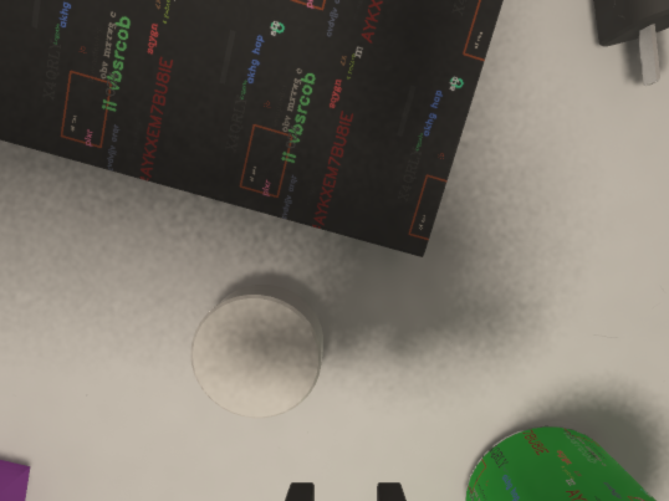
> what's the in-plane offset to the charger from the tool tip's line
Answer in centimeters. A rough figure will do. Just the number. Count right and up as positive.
[10, 14]
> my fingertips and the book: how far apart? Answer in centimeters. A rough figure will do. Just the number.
13
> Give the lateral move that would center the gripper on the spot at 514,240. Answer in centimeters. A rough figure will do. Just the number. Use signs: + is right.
7
